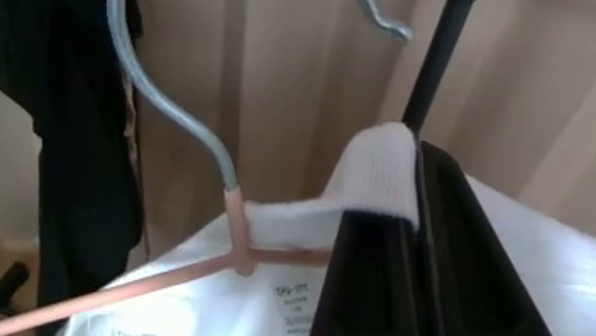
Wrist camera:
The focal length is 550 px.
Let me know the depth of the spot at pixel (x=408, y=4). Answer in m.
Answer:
Around 0.66 m.
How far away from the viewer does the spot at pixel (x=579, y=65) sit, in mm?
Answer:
Around 636 mm.
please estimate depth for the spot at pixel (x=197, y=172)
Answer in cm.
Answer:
Around 103 cm.
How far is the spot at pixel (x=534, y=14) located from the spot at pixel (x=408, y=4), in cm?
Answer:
Around 15 cm.
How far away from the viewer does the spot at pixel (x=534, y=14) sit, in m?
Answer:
Around 0.62 m.
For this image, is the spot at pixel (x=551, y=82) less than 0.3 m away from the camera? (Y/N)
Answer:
N.
